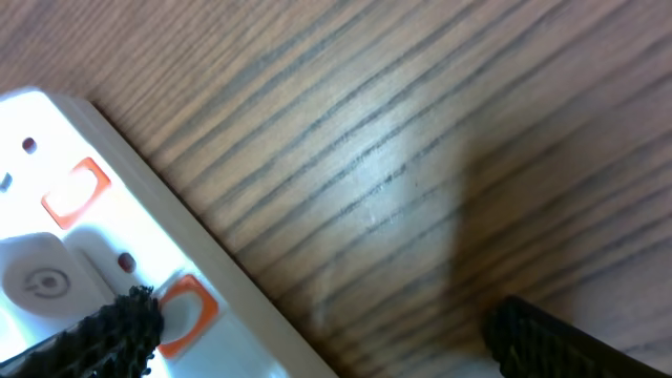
Distance from camera to the red switch at (187,308): does it exceed 6 cm?
yes
which of the spot at (180,113) and the spot at (494,56) does the camera see from farther away
the spot at (180,113)
Depth to the spot at (105,208), please.
10.9 cm
From where this photo was taken, how far away is the spot at (89,184)?
11.1 cm
Need depth of the spot at (357,109) from the camera.
10.7 cm
